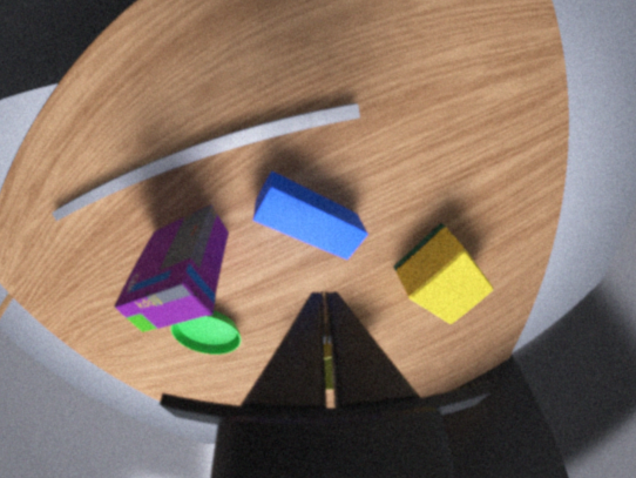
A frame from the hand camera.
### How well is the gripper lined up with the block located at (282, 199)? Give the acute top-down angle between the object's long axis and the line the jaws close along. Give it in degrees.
32

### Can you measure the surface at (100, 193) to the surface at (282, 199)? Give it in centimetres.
13

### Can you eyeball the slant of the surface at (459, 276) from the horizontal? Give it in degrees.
0

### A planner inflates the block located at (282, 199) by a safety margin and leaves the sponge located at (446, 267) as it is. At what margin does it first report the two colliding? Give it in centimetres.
6

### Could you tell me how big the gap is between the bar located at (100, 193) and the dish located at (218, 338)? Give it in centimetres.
13

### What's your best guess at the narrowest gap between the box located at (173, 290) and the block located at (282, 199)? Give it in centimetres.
3

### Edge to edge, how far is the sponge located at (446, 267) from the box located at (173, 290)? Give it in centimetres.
14

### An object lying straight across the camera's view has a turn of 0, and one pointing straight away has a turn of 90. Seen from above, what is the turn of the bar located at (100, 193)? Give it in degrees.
11

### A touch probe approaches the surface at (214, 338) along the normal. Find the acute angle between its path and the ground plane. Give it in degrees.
89

